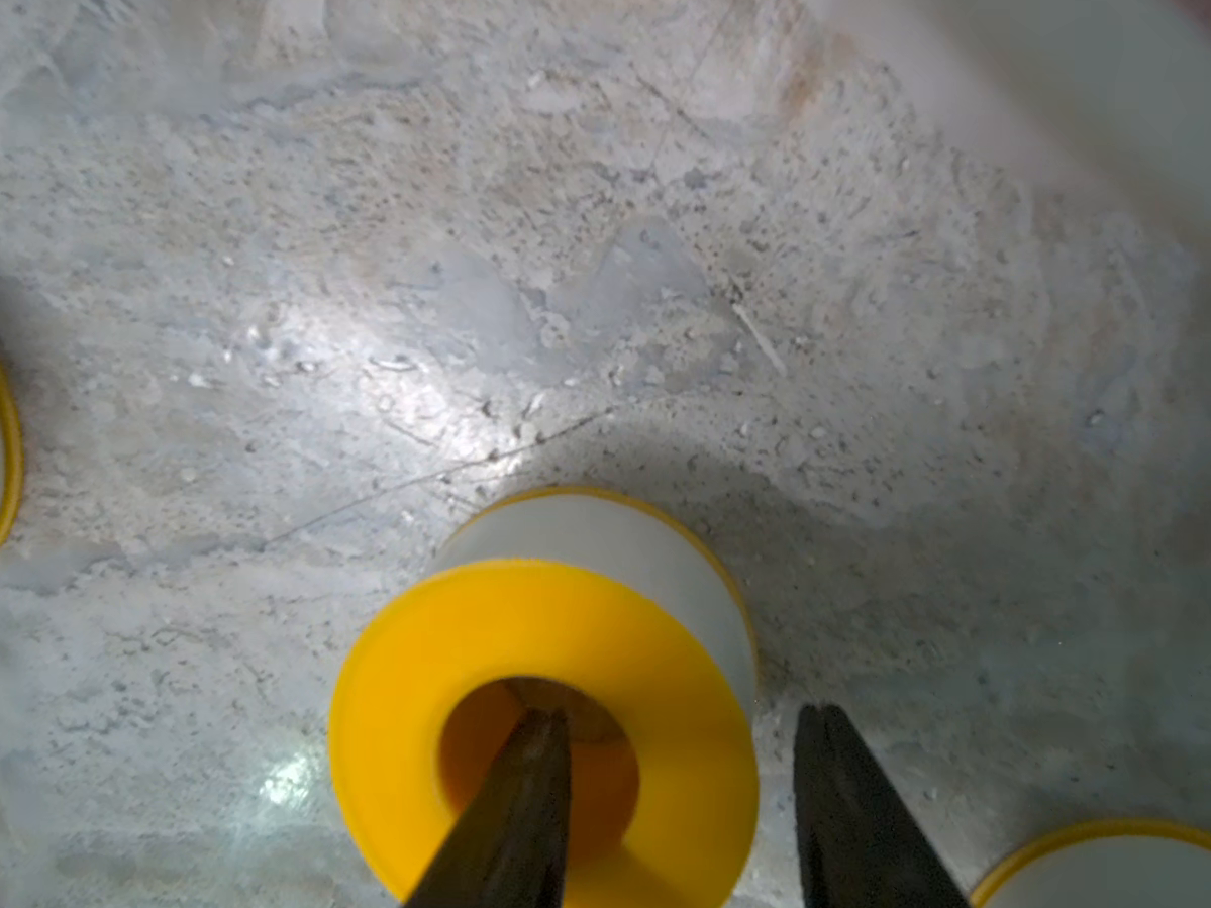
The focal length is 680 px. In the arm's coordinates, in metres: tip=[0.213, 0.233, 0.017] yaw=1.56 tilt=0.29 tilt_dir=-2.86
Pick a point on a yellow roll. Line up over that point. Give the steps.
Yellow roll: pixel (577, 606)
Where the gripper would land: (670, 746)
Offset right in the image ≈ -0.010 m
Offset up in the image ≈ 0.024 m
Image right, in the arm's axes = (cos(yaw), sin(yaw)) = (cos(1.56), sin(1.56)) = (0.011, 1.000)
Image up, in the arm's axes = (-sin(yaw), cos(yaw)) = (-1.000, 0.011)
Move = offset right × image right + offset up × image up = -0.010 × (0.011, 1.000) + 0.024 × (-1.000, 0.011) = (-0.024, -0.010) m
Goal = tip + move = (0.213, 0.233) + (-0.024, -0.010) = (0.189, 0.223) m
Length of the move = √((-0.024)² + (-0.010)²) = 0.026 m
Already lined up (within 0.02 m)? 0.026 ≥ 0.02, so no
